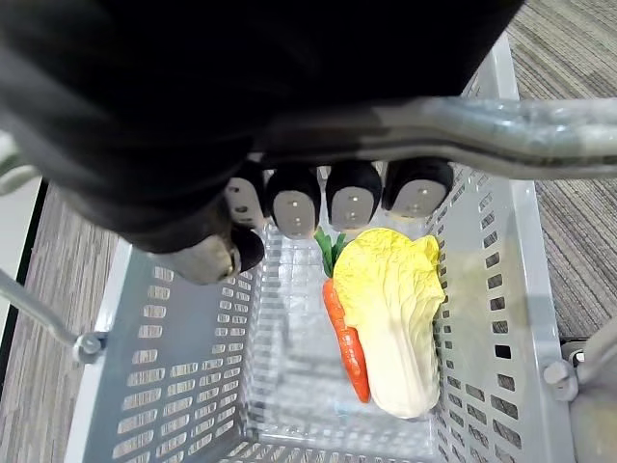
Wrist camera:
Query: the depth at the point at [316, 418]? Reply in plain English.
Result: The z-distance from the camera to the point at [316, 418] is 31.9 cm.
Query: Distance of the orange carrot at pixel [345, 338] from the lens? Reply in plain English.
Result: The depth of the orange carrot at pixel [345, 338] is 29.7 cm.
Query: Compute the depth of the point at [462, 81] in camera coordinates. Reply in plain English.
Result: Looking through the camera, the point at [462, 81] is about 6.3 cm away.
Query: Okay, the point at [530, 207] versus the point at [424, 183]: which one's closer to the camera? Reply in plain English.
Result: Of the two, the point at [530, 207] and the point at [424, 183], the one nearest the camera is the point at [424, 183].
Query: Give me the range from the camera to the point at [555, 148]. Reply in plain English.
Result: The z-distance from the camera to the point at [555, 148] is 6.5 cm.
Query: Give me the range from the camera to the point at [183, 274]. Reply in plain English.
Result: The depth of the point at [183, 274] is 9.0 cm.
